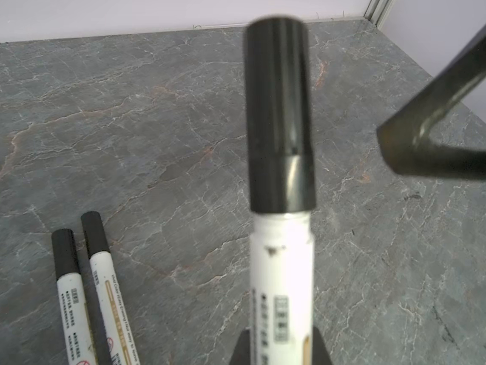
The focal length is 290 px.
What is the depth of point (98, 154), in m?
0.263
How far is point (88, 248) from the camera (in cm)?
20.7
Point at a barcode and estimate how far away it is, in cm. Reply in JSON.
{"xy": [116, 358], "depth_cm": 17.3}
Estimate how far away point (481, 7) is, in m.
0.498
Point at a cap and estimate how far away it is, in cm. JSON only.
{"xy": [65, 255], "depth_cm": 19.8}
